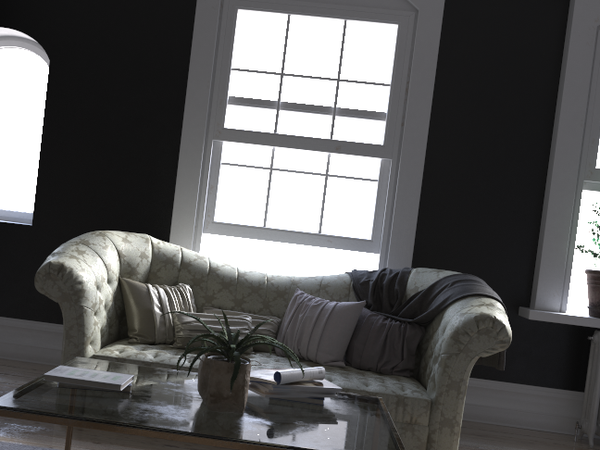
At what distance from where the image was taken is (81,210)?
251 inches

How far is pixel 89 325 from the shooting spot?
187 inches

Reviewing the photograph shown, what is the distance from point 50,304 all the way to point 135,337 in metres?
1.55

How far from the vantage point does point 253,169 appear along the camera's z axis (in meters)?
6.35

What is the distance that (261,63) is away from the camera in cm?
630

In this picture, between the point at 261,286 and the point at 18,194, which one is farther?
the point at 18,194

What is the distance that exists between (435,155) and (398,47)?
85 centimetres

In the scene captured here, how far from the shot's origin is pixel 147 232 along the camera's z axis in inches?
251

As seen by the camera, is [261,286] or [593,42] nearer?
[261,286]

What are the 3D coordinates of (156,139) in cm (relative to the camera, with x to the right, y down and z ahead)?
(-113, -67, 639)

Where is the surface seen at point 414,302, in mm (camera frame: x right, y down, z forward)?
(738, 503, 5371)

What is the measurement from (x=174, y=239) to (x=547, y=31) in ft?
10.5

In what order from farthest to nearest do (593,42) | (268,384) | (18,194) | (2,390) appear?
(18,194) → (593,42) → (2,390) → (268,384)

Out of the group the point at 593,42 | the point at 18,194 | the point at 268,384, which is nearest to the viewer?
the point at 268,384

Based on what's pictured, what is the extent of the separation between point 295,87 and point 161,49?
1099mm

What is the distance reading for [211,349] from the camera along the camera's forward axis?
3041 millimetres

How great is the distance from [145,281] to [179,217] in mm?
787

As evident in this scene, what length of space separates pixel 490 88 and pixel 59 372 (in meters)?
4.32

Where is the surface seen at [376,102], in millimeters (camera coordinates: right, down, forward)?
(571, -922, 6290)

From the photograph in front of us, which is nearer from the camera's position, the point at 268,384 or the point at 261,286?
the point at 268,384

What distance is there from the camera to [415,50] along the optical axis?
624 cm

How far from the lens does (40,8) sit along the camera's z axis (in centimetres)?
641

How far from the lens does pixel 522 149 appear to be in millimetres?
6358
